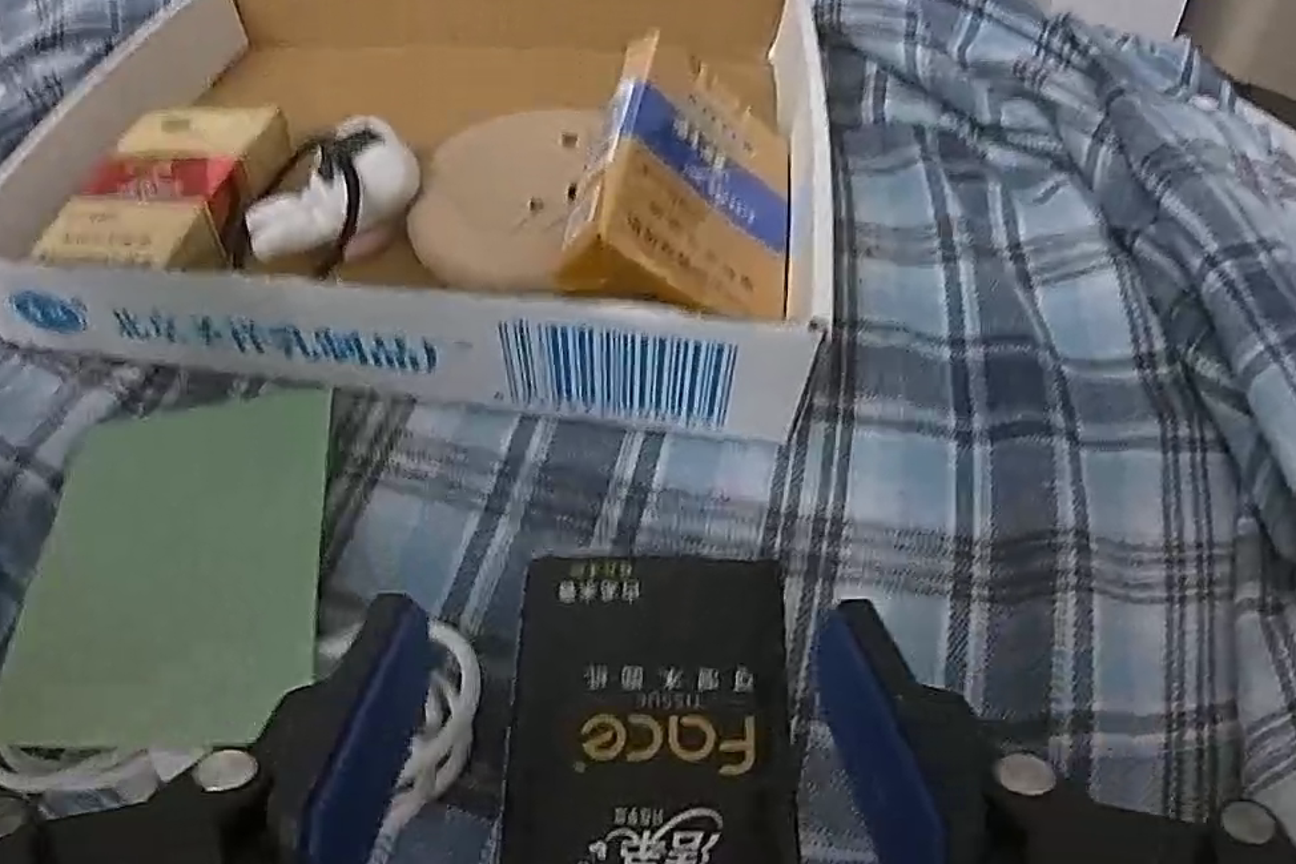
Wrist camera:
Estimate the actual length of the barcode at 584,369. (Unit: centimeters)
Estimated 4.8 centimeters.
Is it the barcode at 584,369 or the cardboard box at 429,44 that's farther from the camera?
Looks like the cardboard box.
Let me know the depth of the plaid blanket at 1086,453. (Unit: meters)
Around 0.176 meters.
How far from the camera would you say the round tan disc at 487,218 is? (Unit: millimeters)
The depth is 210 millimeters.
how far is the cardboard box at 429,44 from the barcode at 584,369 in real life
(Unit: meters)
Estimated: 0.201 meters.
